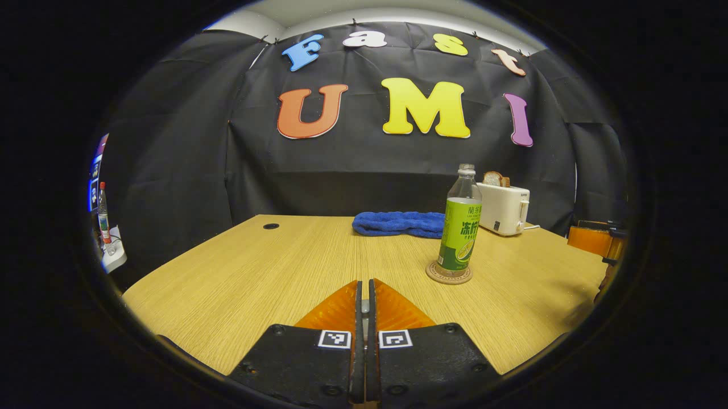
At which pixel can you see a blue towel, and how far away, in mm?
[398,224], 482 mm

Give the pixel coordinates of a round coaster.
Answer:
[449,274]

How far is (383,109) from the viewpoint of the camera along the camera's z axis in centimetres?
57.9

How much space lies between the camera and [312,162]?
62.5 centimetres

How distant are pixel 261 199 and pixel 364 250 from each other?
538 millimetres

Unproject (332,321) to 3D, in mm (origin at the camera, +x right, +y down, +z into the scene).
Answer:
(-17, 73, 84)

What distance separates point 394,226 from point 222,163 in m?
0.774

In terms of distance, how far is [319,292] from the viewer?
0.236m

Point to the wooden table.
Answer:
(256, 267)

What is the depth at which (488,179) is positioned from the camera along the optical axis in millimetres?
487

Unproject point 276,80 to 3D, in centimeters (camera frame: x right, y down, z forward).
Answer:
(-41.7, -70.3, 59.0)

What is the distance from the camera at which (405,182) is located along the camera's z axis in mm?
603

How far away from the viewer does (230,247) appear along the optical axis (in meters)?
0.352

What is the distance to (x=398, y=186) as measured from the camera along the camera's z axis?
0.608 metres

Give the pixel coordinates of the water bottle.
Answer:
(459,230)

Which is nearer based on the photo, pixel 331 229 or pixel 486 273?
pixel 486 273

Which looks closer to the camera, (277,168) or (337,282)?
(337,282)

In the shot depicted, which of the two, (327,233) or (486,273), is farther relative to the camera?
(327,233)

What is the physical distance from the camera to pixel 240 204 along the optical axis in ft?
2.229

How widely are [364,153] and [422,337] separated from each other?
0.615m

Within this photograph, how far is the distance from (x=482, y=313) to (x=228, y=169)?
95.9 cm
